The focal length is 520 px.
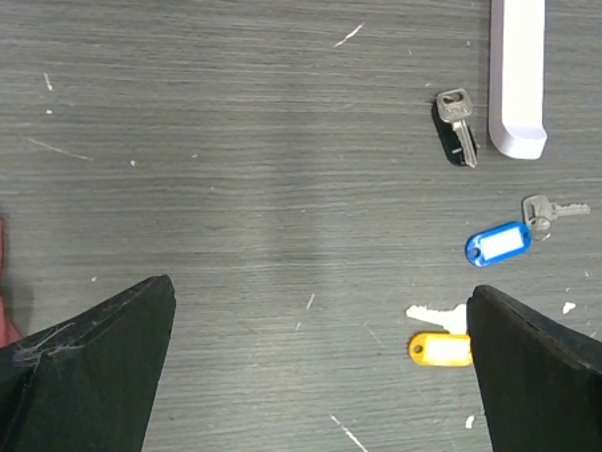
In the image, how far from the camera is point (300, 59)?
334mm

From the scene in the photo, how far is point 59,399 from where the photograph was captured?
8.8 cm

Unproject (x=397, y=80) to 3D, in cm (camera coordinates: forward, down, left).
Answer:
(34.3, -9.6, -6.4)

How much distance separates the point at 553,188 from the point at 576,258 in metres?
0.052

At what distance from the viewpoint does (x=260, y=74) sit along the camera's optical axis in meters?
0.331

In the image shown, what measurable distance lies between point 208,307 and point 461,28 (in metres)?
0.249

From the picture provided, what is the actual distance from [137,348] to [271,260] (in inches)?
8.18

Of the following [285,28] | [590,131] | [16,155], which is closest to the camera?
[16,155]

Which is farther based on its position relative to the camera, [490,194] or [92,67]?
[490,194]

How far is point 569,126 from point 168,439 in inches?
13.35

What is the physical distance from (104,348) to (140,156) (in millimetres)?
232

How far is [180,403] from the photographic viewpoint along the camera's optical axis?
1.050 feet

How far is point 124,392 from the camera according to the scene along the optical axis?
0.379 ft

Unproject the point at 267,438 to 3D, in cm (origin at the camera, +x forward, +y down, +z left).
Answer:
(32.7, 13.3, 2.1)

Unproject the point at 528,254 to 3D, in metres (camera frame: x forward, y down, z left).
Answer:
(0.353, 0.019, -0.157)

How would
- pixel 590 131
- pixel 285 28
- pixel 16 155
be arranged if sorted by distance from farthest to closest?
pixel 590 131 > pixel 285 28 > pixel 16 155

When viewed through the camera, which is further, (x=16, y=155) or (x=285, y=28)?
(x=285, y=28)

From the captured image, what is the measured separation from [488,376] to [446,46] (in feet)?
0.907

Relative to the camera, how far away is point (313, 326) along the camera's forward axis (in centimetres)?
33.2

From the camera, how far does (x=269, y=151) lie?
1.085ft

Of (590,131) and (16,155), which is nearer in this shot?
(16,155)

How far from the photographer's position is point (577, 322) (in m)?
0.357

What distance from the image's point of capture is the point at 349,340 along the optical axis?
33.5 centimetres
